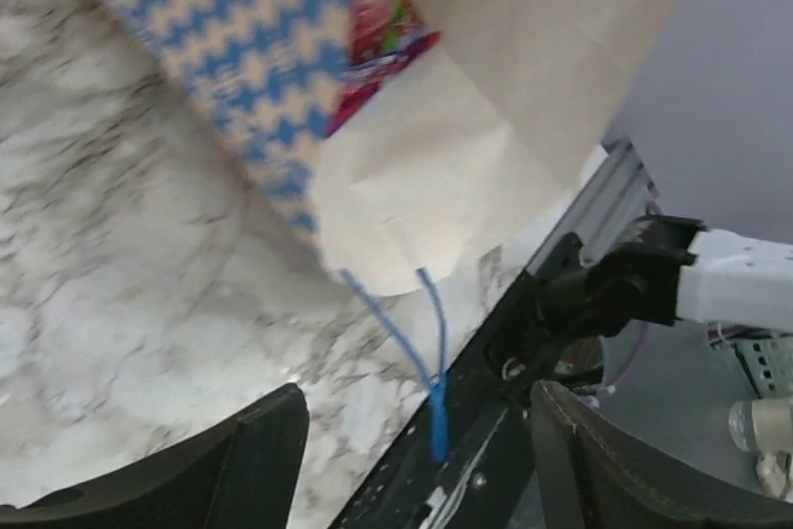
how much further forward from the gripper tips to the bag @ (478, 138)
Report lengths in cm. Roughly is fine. 27 cm
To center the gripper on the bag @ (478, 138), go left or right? right
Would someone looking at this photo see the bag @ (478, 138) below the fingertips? no
